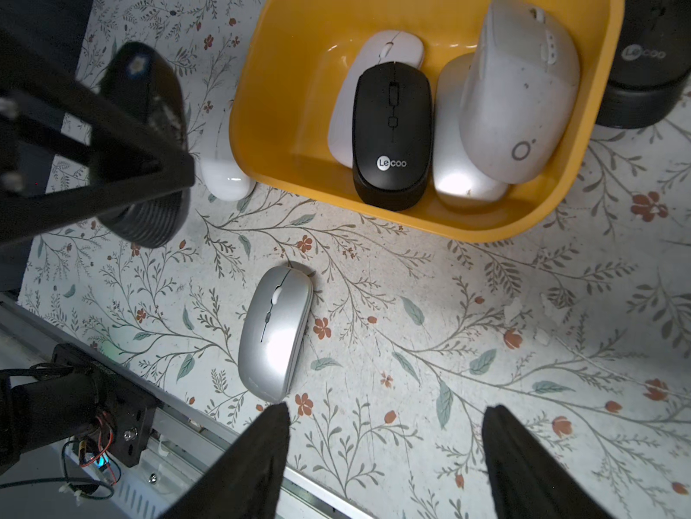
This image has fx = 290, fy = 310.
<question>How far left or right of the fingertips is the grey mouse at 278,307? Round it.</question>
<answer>Left by 10 cm</answer>
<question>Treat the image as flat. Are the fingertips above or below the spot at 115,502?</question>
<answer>Above</answer>
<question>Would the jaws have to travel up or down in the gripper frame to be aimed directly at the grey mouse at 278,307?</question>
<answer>Down</answer>
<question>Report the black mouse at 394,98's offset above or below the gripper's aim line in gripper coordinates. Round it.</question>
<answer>Up by 9 cm</answer>
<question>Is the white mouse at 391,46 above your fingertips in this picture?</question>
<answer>Yes</answer>
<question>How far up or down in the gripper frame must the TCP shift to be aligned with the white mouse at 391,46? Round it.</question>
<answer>Up by 12 cm</answer>
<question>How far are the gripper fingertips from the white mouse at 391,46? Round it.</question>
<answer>24 cm</answer>
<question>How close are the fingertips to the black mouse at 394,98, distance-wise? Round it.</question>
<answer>18 cm</answer>
